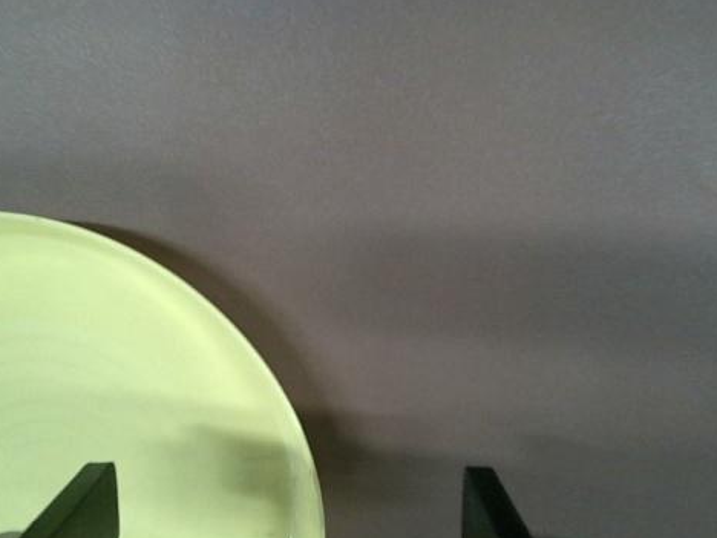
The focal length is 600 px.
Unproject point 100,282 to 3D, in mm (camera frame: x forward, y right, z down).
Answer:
(171, -76, 4)

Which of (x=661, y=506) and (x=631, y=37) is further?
(x=661, y=506)

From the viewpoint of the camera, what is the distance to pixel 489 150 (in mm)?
168

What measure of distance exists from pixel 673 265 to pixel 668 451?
5.7cm

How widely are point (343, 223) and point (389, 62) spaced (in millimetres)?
47

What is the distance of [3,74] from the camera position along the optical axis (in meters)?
0.167

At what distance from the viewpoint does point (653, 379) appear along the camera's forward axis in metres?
0.178

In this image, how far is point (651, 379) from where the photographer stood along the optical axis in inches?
6.99

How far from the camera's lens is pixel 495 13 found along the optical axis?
0.530 feet

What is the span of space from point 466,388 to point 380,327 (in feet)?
0.105

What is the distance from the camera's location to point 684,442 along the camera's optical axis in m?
0.181

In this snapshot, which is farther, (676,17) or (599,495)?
(599,495)

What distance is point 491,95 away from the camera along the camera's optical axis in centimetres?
16.5

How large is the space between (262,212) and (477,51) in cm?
7.5

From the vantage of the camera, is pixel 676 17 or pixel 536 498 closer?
pixel 676 17

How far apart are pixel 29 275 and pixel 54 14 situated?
0.076 m

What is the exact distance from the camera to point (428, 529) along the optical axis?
188 mm

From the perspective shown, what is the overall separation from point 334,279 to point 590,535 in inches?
4.45

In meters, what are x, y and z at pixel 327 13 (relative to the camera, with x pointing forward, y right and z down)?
(0.162, -0.009, -0.071)

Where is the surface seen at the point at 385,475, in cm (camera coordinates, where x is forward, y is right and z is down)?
(18.5, 0.8, 6.4)

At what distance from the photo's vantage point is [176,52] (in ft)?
0.541
